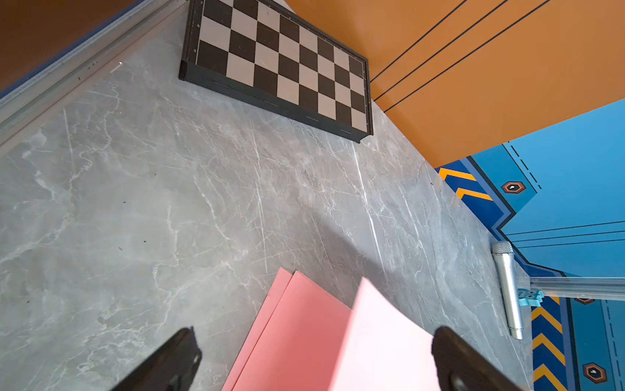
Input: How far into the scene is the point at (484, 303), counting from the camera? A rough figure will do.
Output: 0.61 m
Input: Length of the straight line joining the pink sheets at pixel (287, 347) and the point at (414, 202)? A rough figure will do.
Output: 0.38 m
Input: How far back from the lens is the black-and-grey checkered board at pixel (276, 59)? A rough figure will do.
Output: 0.37 m
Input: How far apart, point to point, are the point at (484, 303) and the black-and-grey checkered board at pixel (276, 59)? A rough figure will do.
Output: 0.70 m
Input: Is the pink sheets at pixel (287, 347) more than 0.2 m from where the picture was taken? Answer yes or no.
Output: Yes
